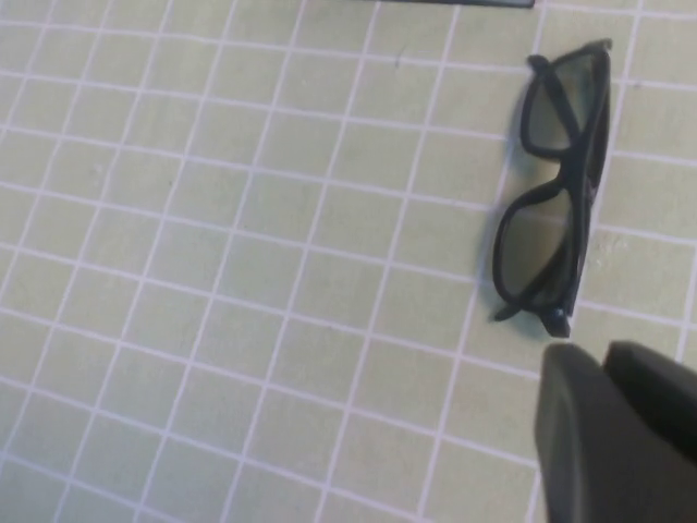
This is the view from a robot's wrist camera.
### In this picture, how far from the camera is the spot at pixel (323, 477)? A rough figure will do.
33 cm

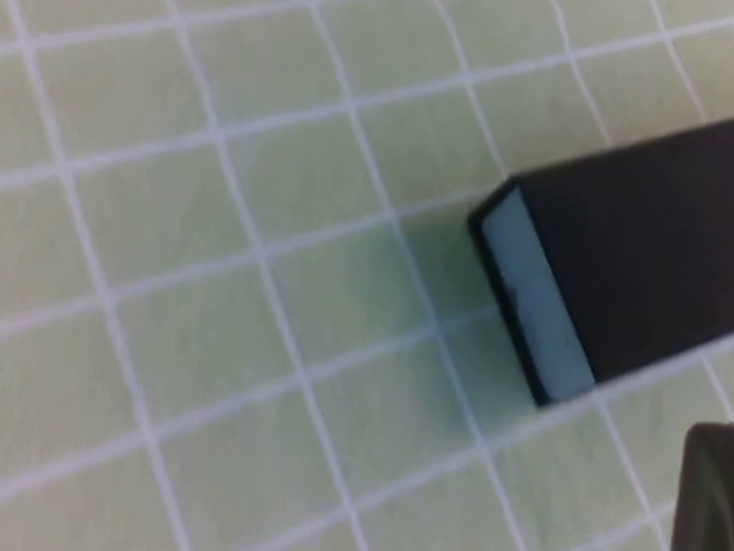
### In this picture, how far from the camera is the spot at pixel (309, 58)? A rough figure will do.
34 cm

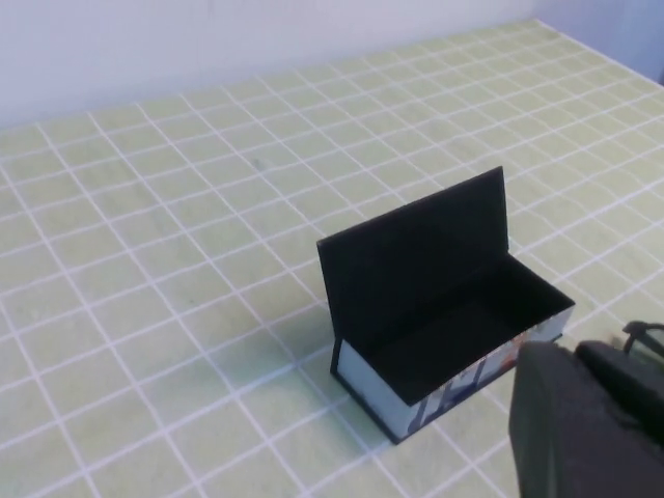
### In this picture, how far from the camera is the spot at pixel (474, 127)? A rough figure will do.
68 cm

